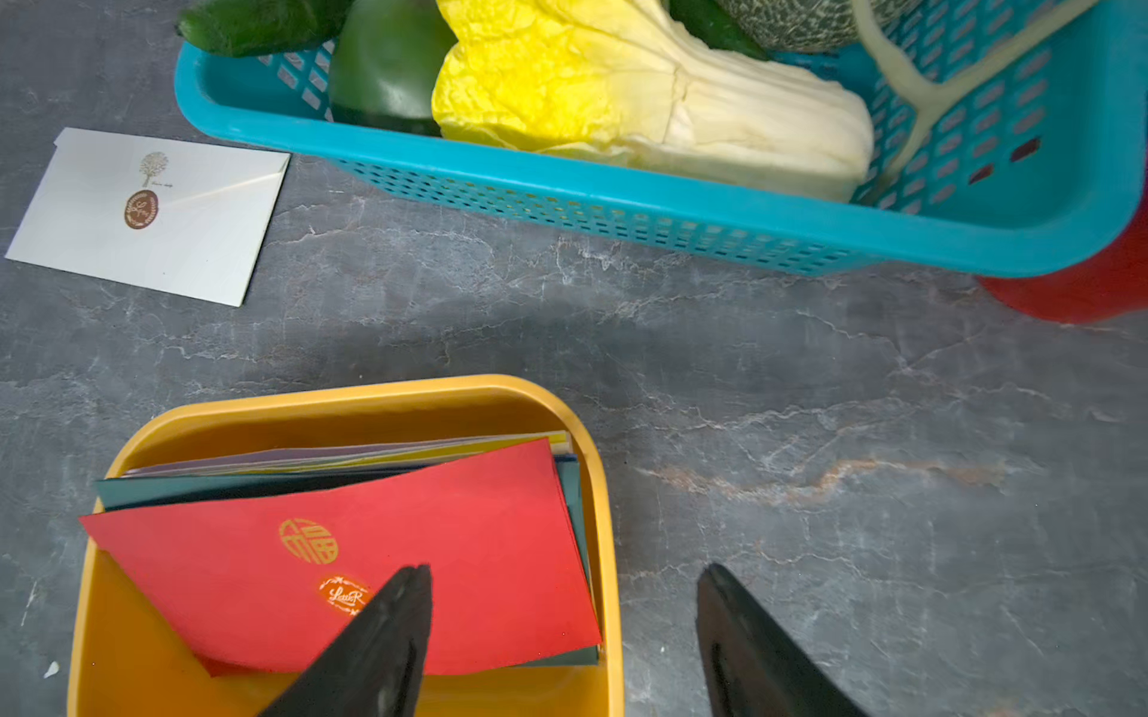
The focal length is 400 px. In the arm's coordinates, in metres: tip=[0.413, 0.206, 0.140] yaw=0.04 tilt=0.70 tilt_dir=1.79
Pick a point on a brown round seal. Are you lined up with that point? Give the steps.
Brown round seal: pixel (141, 210)
Going straight down, the gripper lands at: (583, 547)
Offset right in the image ≈ -0.346 m
Offset up in the image ≈ 0.194 m
Image right, in the arm's axes = (cos(yaw), sin(yaw)) = (cos(0.04), sin(0.04)) = (0.999, 0.040)
Image up, in the arm's axes = (-sin(yaw), cos(yaw)) = (-0.040, 0.999)
Move = offset right * image right + offset up * image up = -0.346 * (0.999, 0.040) + 0.194 * (-0.040, 0.999) = (-0.353, 0.180) m
New position = tip + move = (0.413, 0.206) + (-0.353, 0.180) = (0.060, 0.386) m
Length of the move = sqrt((-0.353)^2 + 0.180^2) = 0.396 m
Lined up (within 0.02 m)? 0.396 >= 0.02, so no
